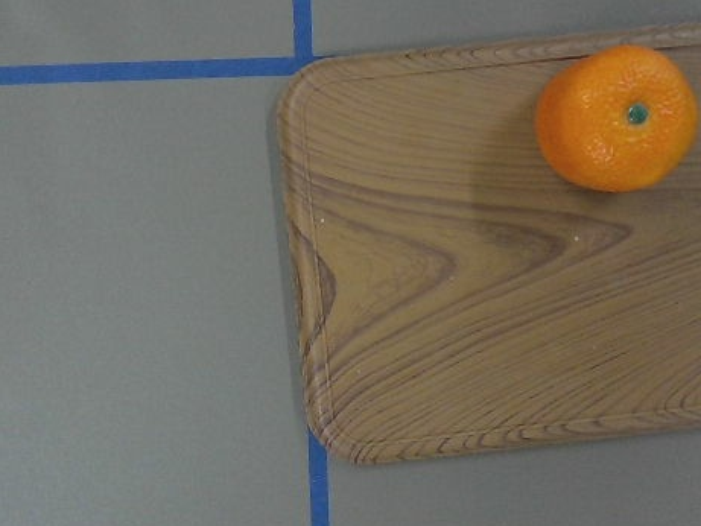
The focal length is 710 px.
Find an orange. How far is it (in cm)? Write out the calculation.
Location: (619, 113)
Edge pixels: (616, 46), (616, 190)
Size in pixels = 190 − 46 = 144 px
Real size ≈ 6.7 cm
Depth = focal length × real size ÷ size in pixels = 710 × 6.7 ÷ 144 = 33.0 cm
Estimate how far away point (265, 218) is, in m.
0.375
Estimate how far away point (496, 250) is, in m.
0.362
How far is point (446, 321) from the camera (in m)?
0.362
